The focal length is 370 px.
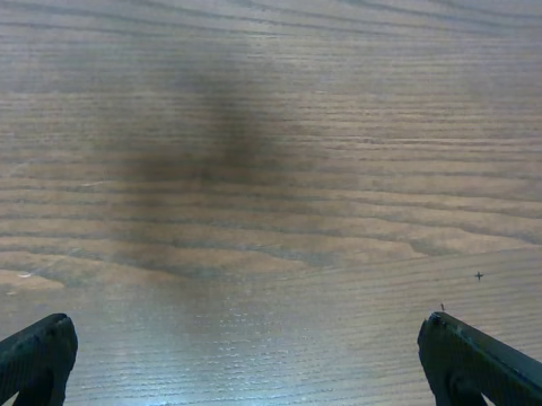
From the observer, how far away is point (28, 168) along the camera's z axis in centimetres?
24.3

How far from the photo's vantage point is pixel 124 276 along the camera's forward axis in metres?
0.235

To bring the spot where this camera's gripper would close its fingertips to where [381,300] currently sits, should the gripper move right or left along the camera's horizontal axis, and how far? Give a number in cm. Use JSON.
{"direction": "right", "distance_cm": 8.3}

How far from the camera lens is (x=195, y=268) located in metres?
0.244

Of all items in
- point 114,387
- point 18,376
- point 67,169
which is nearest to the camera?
point 18,376

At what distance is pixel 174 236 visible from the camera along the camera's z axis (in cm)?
24.7

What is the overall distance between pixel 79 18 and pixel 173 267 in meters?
0.211

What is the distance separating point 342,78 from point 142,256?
0.208m

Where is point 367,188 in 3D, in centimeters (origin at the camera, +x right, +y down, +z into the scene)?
(7.2, -1.1, 28.0)

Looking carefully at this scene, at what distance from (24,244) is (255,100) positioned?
0.628 feet

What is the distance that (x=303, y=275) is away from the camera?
0.835 feet

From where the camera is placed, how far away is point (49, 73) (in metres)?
0.263

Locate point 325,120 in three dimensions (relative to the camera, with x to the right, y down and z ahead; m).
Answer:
(0.042, -0.065, 0.289)

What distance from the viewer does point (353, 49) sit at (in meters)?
0.311

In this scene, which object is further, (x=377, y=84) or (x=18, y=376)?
(x=377, y=84)

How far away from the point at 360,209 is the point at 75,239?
0.201 meters

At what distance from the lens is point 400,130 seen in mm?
298

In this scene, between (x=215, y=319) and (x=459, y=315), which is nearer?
(x=215, y=319)

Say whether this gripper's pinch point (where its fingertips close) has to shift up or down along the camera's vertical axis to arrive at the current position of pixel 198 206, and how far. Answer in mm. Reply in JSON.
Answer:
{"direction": "up", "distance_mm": 31}

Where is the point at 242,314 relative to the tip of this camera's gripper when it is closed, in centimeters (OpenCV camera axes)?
(-1.3, 4.0, 14.6)

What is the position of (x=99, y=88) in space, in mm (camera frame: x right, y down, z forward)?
(-128, -86, 266)

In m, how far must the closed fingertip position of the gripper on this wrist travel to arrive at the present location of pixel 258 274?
0.155

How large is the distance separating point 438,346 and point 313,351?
166 mm

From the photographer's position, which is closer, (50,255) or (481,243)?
(50,255)

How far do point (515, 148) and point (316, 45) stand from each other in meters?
0.184

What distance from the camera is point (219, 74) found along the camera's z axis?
28.5cm

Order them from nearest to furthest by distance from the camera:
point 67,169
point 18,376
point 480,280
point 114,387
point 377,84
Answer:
point 18,376 < point 114,387 < point 67,169 < point 480,280 < point 377,84
